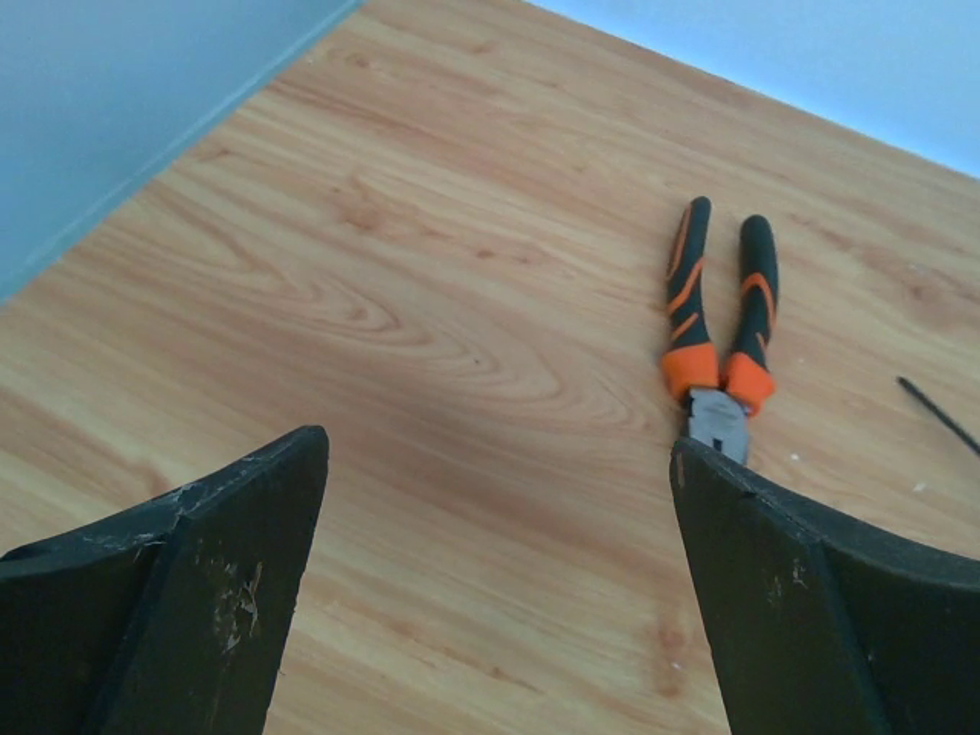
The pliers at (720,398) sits 16.5 cm from the gripper's fingertips.
